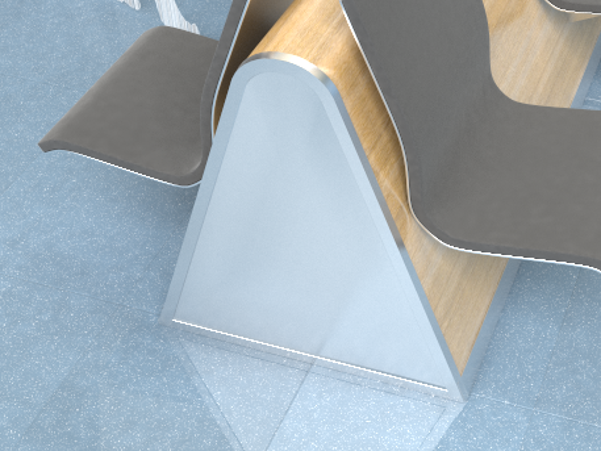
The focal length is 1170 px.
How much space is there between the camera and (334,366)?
255cm

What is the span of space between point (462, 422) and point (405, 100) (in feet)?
2.34

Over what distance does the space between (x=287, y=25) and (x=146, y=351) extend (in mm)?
868

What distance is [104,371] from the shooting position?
2.60m

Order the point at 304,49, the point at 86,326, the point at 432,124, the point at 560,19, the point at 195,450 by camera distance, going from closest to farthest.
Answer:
the point at 304,49, the point at 432,124, the point at 195,450, the point at 86,326, the point at 560,19

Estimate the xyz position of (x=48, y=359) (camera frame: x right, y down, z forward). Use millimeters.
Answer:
(-555, 297, 2643)

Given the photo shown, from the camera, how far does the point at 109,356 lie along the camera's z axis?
264cm

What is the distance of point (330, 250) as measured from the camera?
233 cm

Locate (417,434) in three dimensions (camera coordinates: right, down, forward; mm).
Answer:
(243, 434, 2410)

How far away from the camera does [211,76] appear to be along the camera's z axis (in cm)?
228

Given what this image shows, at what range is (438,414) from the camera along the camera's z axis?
244 cm

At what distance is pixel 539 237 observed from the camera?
225cm

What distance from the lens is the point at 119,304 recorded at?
2.76 m

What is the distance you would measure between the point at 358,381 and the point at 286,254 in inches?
13.7

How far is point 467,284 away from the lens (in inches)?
99.0

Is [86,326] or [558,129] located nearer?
[558,129]

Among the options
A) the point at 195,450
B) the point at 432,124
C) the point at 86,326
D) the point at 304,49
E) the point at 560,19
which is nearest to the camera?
the point at 304,49

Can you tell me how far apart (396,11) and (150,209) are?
108 cm

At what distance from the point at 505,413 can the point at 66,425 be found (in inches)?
36.3

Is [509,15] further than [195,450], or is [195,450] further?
[509,15]

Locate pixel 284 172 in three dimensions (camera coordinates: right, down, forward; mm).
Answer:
(-29, -101, 2248)

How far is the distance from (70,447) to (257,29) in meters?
0.94

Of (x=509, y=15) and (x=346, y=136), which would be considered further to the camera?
(x=509, y=15)
